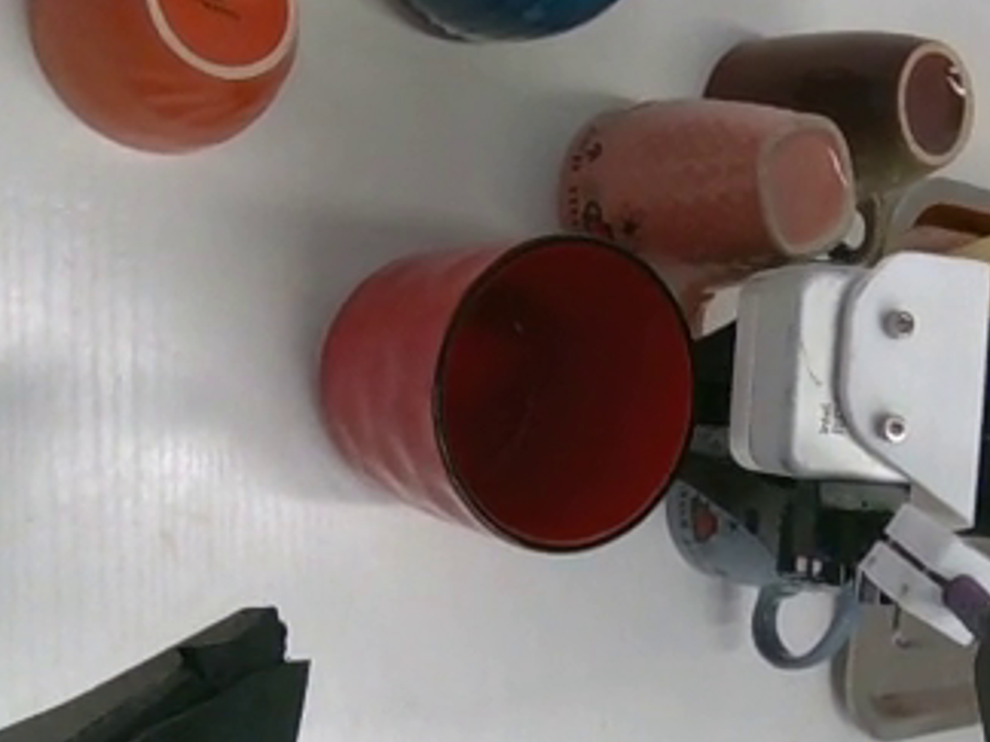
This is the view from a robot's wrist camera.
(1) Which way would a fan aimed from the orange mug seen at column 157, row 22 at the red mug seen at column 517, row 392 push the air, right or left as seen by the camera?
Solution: Right
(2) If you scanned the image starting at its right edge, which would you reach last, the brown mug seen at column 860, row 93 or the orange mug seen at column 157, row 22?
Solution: The orange mug
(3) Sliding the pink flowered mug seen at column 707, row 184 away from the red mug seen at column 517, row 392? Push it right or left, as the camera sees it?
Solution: Right
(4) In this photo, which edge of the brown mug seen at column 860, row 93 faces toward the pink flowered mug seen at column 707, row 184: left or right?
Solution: Left
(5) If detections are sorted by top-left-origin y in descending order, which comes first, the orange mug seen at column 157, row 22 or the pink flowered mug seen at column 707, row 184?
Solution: The pink flowered mug
